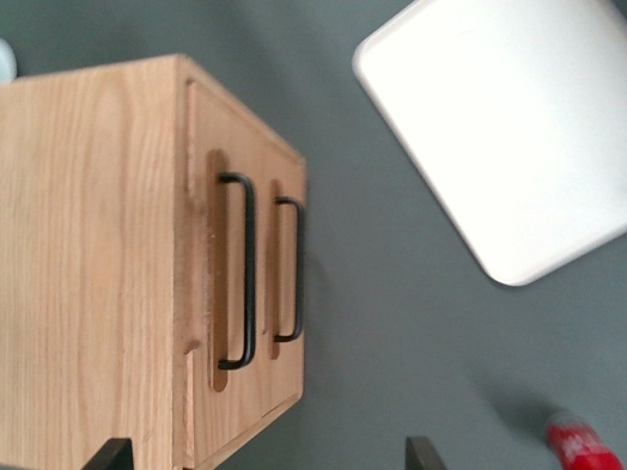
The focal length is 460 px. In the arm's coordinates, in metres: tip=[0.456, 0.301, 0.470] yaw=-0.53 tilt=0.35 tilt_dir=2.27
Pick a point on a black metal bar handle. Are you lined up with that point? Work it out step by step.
Black metal bar handle: pixel (231, 176)
Going straight down, the gripper lands at: (408, 321)
Gap right in the image ~ -0.116 m
Gap up in the image ~ 0.145 m
Image right, in the arm's axes = (cos(yaw), sin(yaw)) = (cos(-0.53), sin(-0.53)) = (0.863, -0.506)
Image up, in the arm's axes = (-sin(yaw), cos(yaw)) = (0.506, 0.863)
Move = gap right * image right + gap up * image up = -0.116 * (0.863, -0.506) + 0.145 * (0.506, 0.863) = (-0.027, 0.184) m
New position = tip + move = (0.456, 0.301) + (-0.027, 0.184) = (0.429, 0.485) m
Distance to move = sqrt((-0.027)**2 + 0.184**2) = 0.186 m
Lined up (within 0.02 m)? 0.186 >= 0.02, so no
